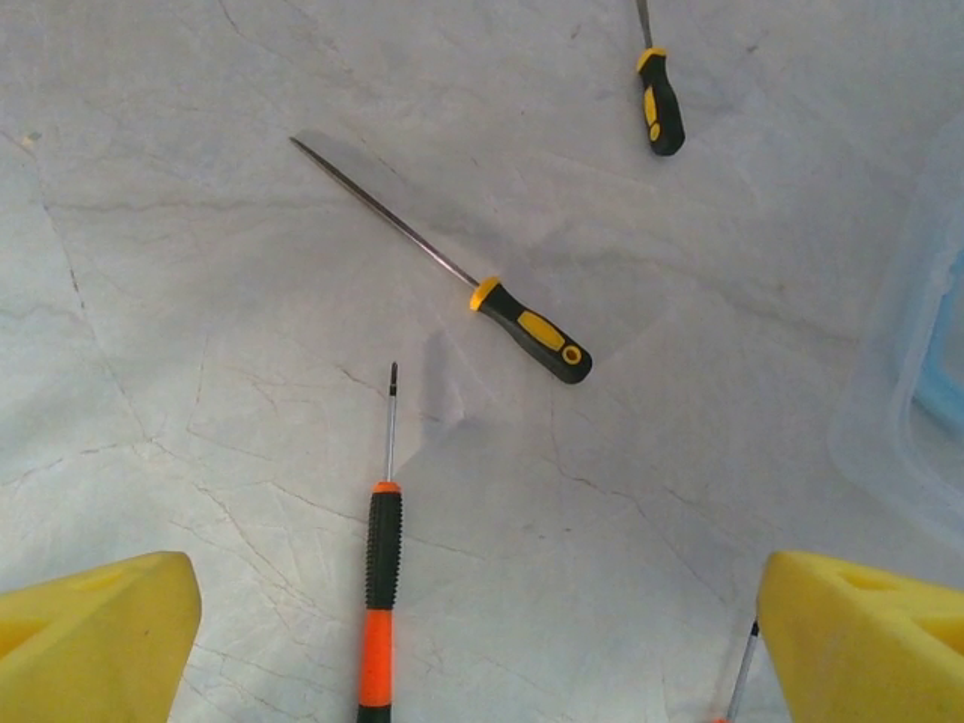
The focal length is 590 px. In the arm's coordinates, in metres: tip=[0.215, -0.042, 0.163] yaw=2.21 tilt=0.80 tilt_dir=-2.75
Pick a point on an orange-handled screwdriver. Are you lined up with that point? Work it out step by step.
Orange-handled screwdriver: at (377, 603)
Where the gripper would land if lowered straight down: (386, 570)
Offset right in the picture ≈ -0.003 m
Offset up in the picture ≈ -0.010 m
Picture right, in the arm's axes = (cos(yaw), sin(yaw)) = (cos(2.21), sin(2.21)) = (-0.597, 0.803)
Picture up, in the arm's axes = (-sin(yaw), cos(yaw)) = (-0.803, -0.597)
Move = offset right × picture right + offset up × picture up = -0.003 × (-0.597, 0.803) + (-0.010) × (-0.803, -0.597) = (0.010, 0.004) m
Target = tip + move = (0.215, -0.042) + (0.010, 0.004) = (0.225, -0.038) m
Distance to move = √(0.010² + 0.004²) = 0.011 m
Lined up (within 0.02 m)? 0.011 < 0.02, so yes
